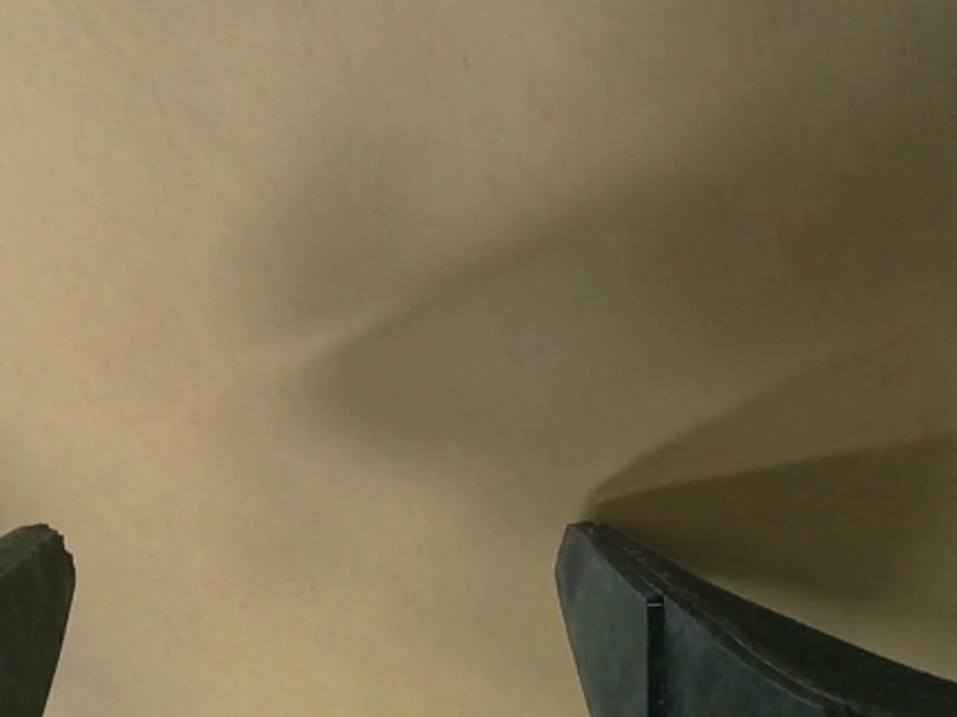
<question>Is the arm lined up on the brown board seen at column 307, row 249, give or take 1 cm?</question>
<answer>no</answer>
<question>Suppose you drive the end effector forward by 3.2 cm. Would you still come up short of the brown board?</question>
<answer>yes</answer>
